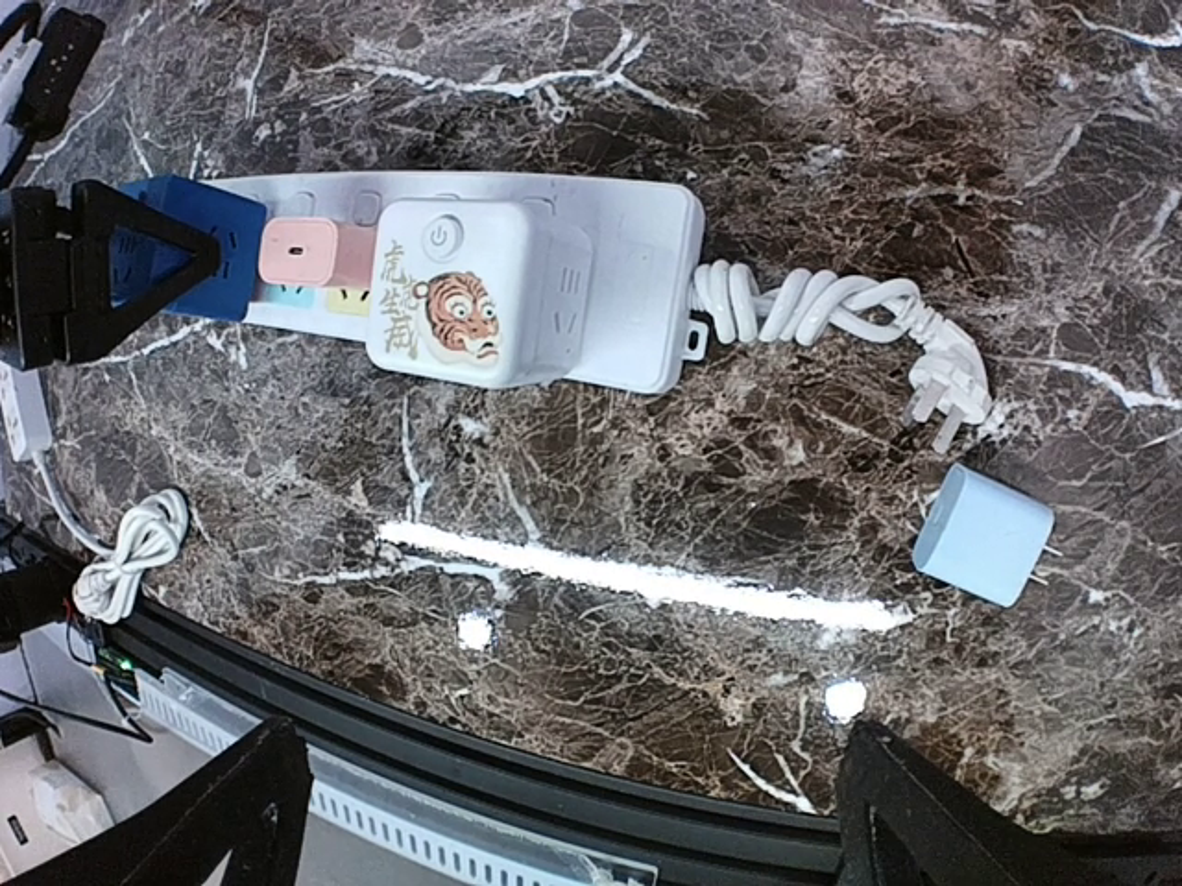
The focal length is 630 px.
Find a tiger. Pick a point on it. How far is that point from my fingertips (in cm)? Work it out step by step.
Where the fingertips would meet: at (575, 765), depth ≈ 9.4 cm
Tiger: at (457, 303), depth ≈ 18.4 cm
Ahead = object depth − fingertip depth = 18.4 − 9.4 = 9.0 cm
Right of the fingertips ≈ -3.5 cm
Down from the fingertips ≈ -9.4 cm
Total distance = √(ahead² + right² + down²) = √(9.0² + (-3.5)² + (-9.4)²) = 13.5 cm
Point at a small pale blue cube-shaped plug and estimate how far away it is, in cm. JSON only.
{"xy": [983, 539], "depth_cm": 19.5}
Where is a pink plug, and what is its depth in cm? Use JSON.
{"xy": [305, 250], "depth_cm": 22.3}
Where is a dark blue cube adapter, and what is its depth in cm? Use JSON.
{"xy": [141, 259], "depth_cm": 22.1}
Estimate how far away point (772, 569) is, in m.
0.251
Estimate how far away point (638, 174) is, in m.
0.247
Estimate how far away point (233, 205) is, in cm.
24.8
